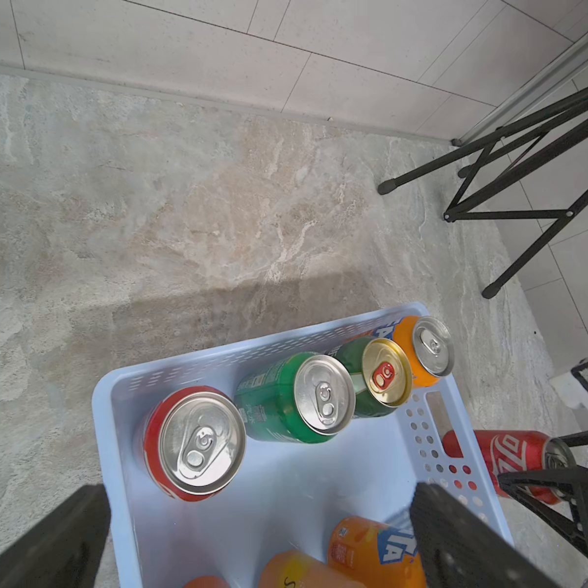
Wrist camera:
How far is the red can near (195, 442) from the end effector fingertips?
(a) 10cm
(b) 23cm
a

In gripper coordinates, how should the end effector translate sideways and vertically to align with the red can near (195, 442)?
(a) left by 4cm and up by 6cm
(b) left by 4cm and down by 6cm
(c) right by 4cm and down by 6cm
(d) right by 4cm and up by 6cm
b

